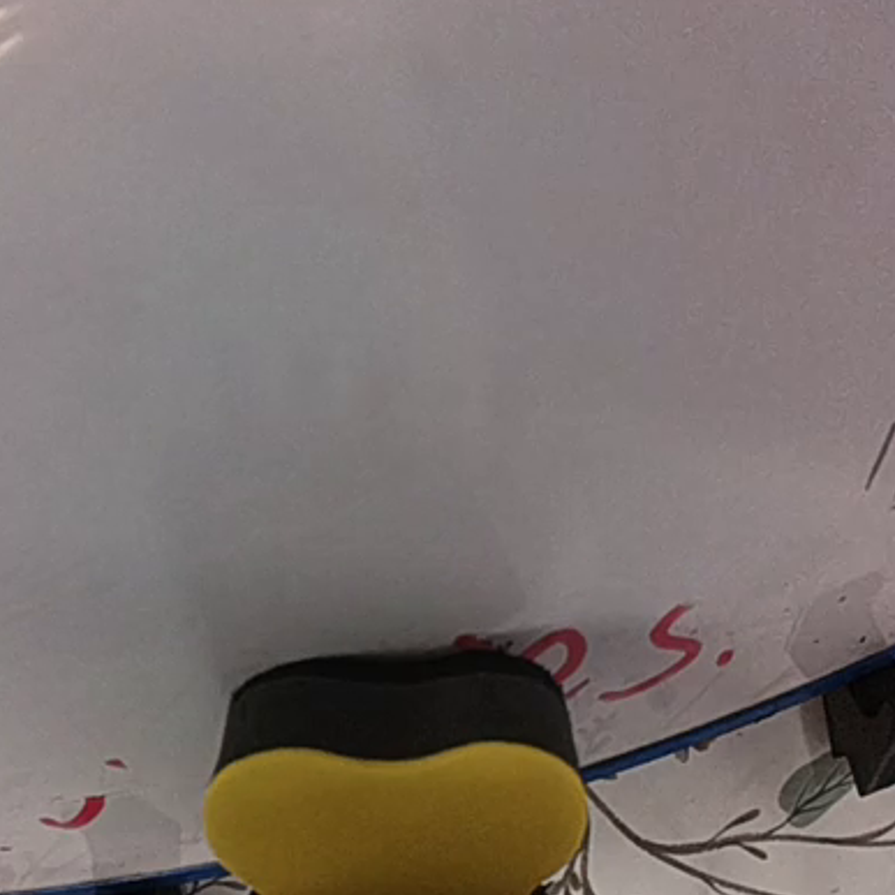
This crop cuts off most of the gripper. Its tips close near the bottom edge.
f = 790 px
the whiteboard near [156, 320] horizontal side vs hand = left
